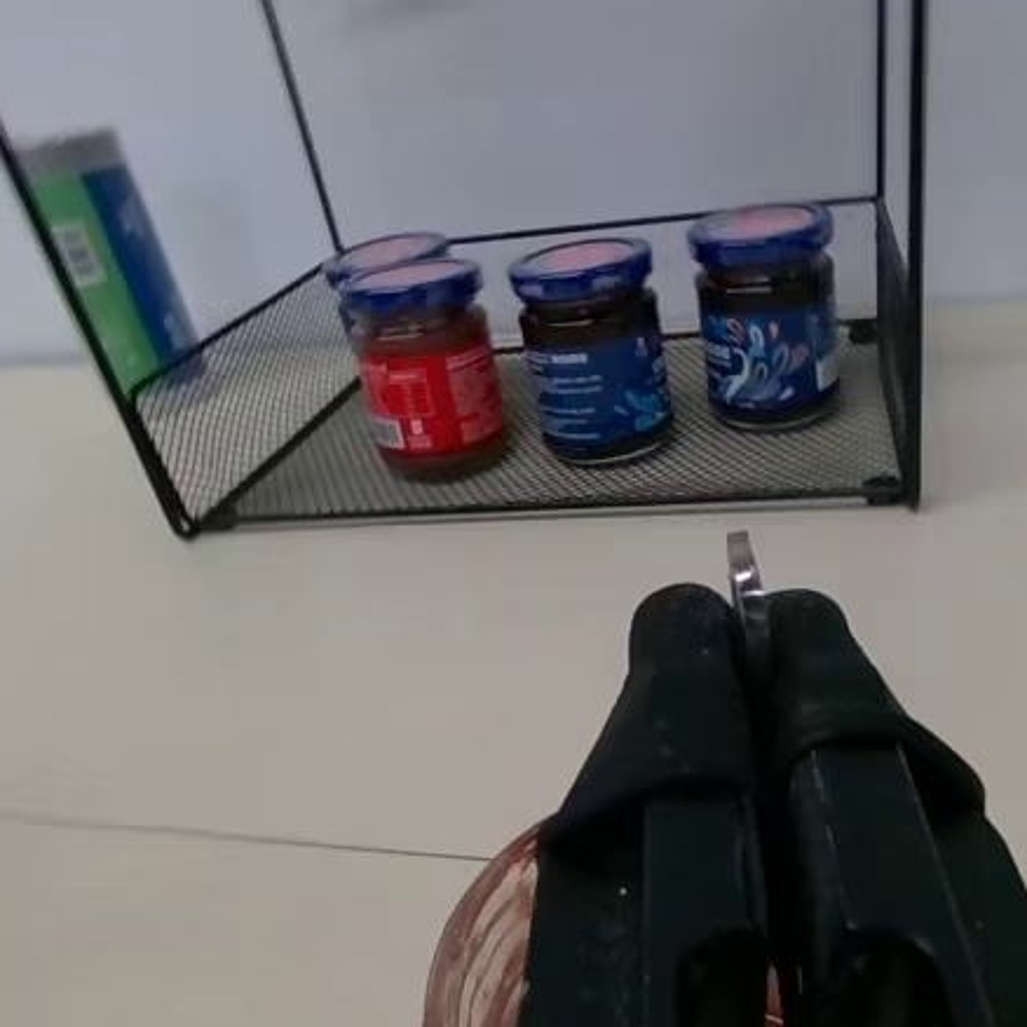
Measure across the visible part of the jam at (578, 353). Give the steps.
True size ≈ 5.2 cm
Endpoints: (529, 361), (661, 342)
Size in pixels = √((661 - 529)² + (361 - 342)²) = 133 px
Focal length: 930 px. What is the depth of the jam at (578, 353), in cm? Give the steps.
Depth = focal length · true size / size in pixels = 930 · 5.2 / 133 = 36.4 cm
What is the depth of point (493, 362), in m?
0.38
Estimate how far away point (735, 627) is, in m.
0.09
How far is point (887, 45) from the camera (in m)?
0.43
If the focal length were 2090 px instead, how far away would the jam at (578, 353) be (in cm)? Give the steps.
Depth = focal length · true size / size in pixels = 2090 · 5.2 / 133 = 81.7 cm
